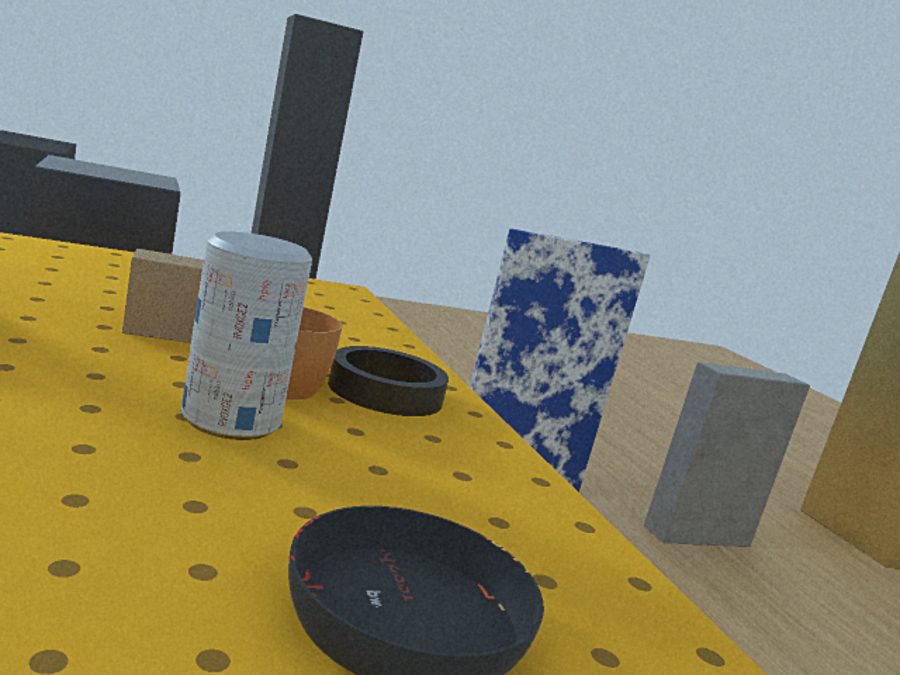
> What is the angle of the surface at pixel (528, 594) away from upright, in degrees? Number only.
8
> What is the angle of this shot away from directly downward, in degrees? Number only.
76
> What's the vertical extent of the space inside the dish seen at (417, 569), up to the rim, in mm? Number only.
21
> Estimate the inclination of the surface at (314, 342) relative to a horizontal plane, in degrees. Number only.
89
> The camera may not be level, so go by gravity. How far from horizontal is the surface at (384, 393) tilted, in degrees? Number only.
90
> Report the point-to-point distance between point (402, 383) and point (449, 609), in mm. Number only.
258
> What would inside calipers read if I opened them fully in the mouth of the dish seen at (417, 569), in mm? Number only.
110
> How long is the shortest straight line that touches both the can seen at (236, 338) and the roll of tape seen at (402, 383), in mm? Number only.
81
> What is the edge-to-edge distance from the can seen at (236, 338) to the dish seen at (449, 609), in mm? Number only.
124
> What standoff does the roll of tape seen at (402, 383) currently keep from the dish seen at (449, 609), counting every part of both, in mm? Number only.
199
